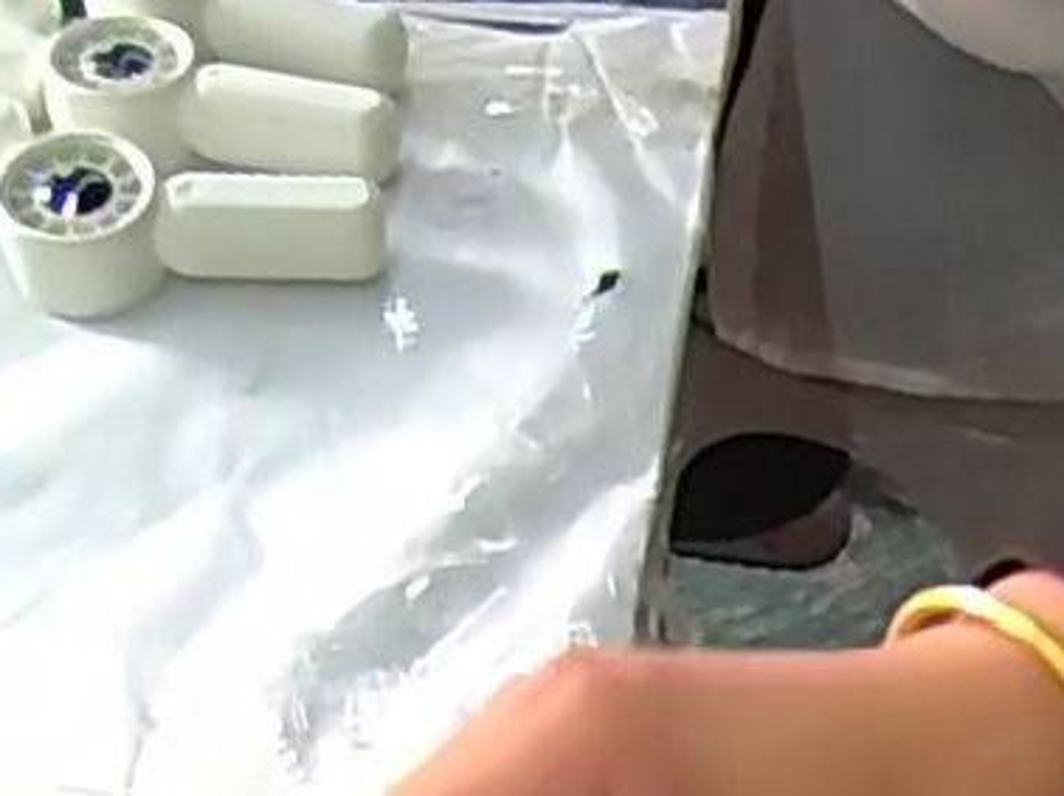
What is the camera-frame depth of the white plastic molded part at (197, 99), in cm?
55.5
